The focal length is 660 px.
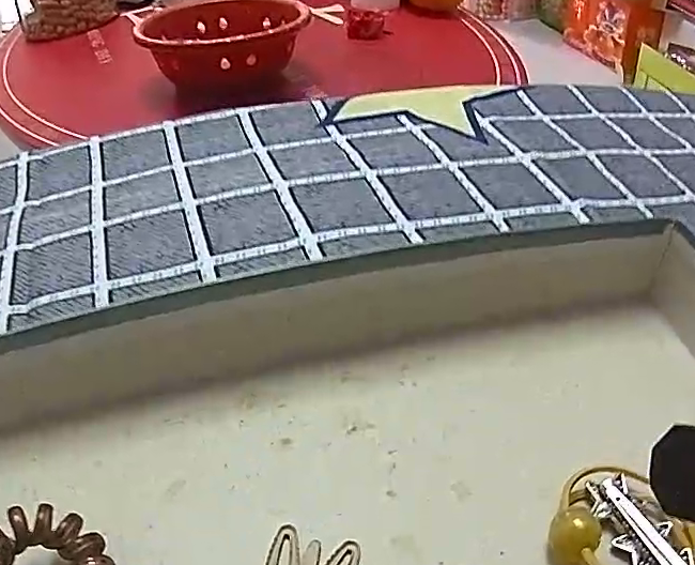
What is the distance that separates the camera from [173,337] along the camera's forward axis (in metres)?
0.18

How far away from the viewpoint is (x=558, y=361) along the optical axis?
0.20m

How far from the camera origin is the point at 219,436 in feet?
0.58

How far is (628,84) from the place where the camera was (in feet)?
6.31

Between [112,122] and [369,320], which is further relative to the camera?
[112,122]

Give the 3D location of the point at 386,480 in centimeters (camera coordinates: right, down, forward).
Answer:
(1.1, 5.1, 16.6)

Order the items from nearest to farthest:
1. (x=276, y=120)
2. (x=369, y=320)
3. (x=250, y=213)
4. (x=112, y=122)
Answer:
1. (x=369, y=320)
2. (x=250, y=213)
3. (x=276, y=120)
4. (x=112, y=122)

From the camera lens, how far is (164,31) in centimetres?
68.6

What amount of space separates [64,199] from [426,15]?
2.428 ft

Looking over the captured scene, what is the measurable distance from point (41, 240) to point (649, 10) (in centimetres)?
216.6

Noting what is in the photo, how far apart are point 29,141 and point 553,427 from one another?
612 mm

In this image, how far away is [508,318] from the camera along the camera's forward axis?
0.21 m

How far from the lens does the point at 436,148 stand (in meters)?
0.32

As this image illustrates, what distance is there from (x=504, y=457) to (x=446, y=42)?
28.83 inches

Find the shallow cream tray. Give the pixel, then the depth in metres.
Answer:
(369, 323), 0.197 metres

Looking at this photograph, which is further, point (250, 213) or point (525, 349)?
point (250, 213)

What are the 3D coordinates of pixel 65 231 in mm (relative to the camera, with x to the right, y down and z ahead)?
(-118, -26, 265)

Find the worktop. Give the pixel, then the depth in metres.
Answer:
(155, 227), 0.264 metres

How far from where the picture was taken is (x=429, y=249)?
19.4cm
